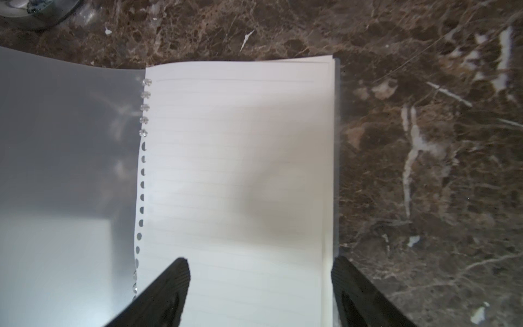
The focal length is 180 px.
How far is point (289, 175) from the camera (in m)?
0.14
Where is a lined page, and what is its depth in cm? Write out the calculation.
Location: (237, 150)
Edge pixels: (139, 191), (332, 192)
Apparent size = √((332 − 139)² + (192 − 191)²) = 193 px
Actual size ≈ 15.8 cm
Depth = focal length × actual size ÷ apparent size = 180 × 15.8 ÷ 193 = 14.7 cm
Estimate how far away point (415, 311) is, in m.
0.12
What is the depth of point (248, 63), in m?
0.14
